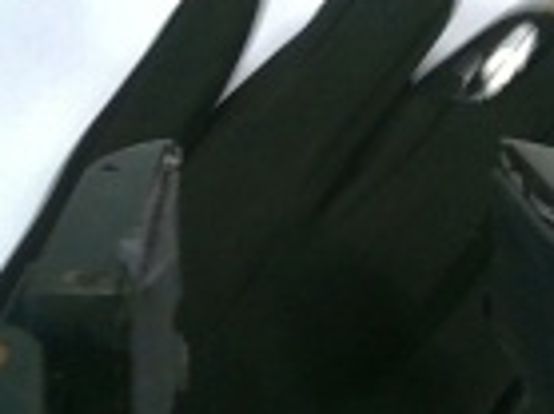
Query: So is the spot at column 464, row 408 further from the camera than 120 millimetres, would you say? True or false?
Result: True
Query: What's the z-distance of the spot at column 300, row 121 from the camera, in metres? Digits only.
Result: 0.194
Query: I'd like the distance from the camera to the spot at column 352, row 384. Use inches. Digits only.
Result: 6.6
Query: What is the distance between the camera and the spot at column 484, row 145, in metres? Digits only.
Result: 0.184
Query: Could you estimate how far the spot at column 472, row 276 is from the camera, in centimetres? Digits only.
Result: 17.5
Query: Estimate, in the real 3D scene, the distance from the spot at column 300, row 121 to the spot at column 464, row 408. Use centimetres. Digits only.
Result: 7.1
